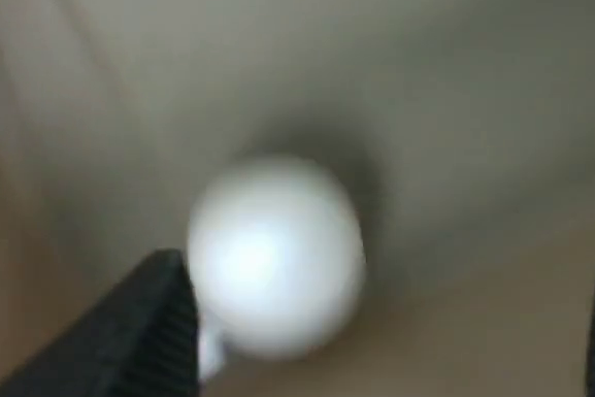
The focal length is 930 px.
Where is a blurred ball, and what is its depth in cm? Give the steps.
Location: (277, 253)
Edge pixels: (256, 159), (296, 358)
Span in pixels = √((296 - 256)² + (358 - 159)²) = 203 px
Physical span ≈ 4.4 cm
Distance from the camera = focal length × physical span / span in pixels = 930 × 4.4 / 203 = 20.2 cm
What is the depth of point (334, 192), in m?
0.209
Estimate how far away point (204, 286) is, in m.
0.196
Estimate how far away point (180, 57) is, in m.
0.218
